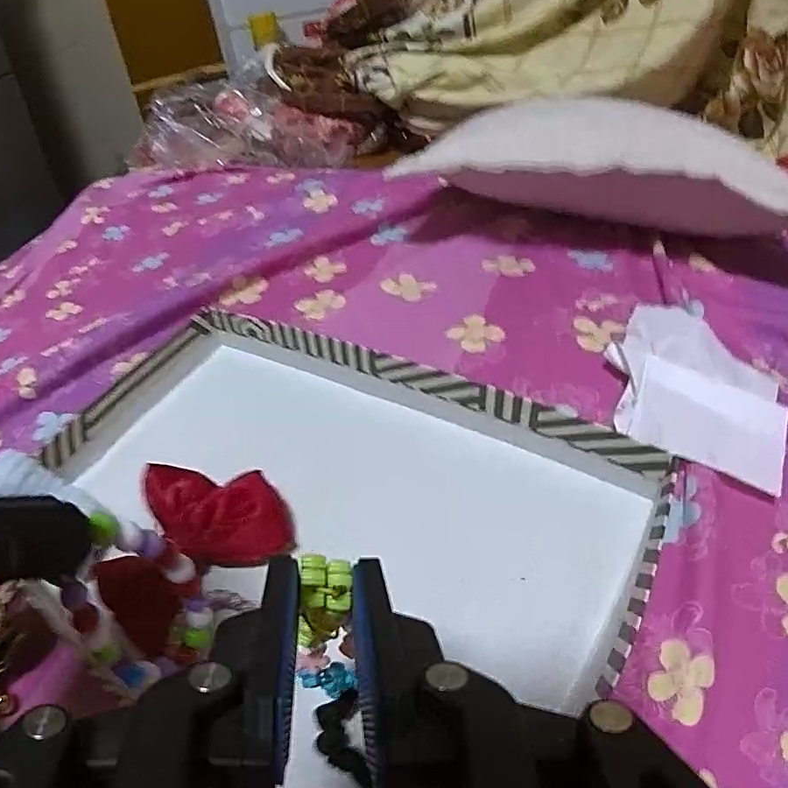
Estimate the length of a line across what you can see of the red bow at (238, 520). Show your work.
Real size ≈ 7.3 cm
Edge pixels: (154, 515), (293, 524)
Size in pixels = sqrt((293 - 154)^2 + (524 - 515)^2) = 139 px
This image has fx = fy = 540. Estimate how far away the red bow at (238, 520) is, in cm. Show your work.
Depth = focal length * real size / size in pixels = 540 * 7.3 / 139 = 28.4 cm
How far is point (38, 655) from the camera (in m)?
0.250
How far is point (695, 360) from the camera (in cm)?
28.1
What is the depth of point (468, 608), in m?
0.227
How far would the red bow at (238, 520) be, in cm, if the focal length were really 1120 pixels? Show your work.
Depth = focal length * real size / size in pixels = 1120 * 7.3 / 139 = 58.8 cm
